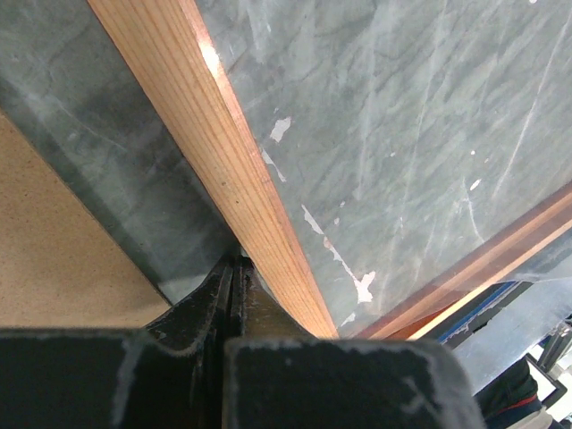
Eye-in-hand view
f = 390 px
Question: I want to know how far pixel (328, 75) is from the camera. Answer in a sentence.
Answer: The camera is separated from pixel (328, 75) by 12.2 centimetres.

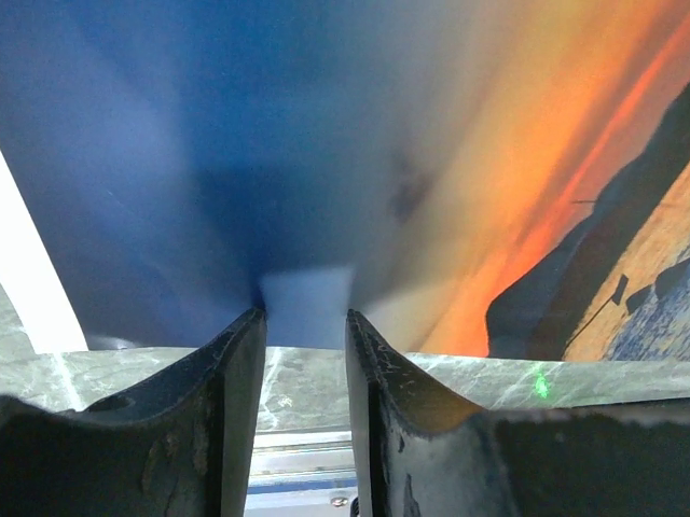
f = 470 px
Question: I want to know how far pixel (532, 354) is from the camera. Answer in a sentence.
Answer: The camera is separated from pixel (532, 354) by 18.1 centimetres.

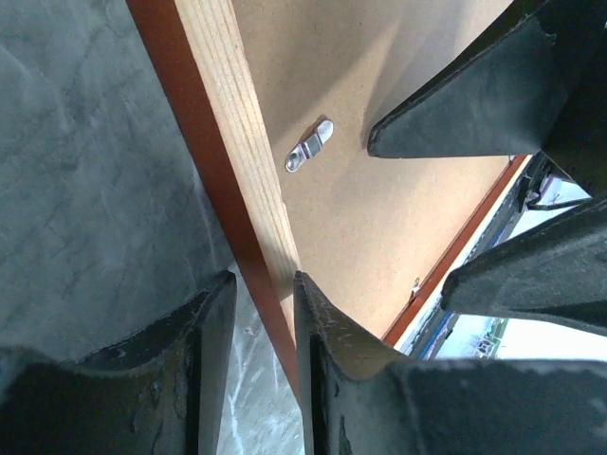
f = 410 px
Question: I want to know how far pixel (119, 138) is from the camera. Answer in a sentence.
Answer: The camera is separated from pixel (119, 138) by 9.7 centimetres.

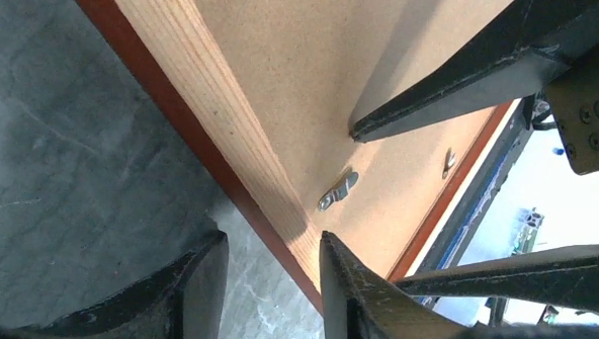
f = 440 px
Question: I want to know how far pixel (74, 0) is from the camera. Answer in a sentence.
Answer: The camera is separated from pixel (74, 0) by 8.9 centimetres.

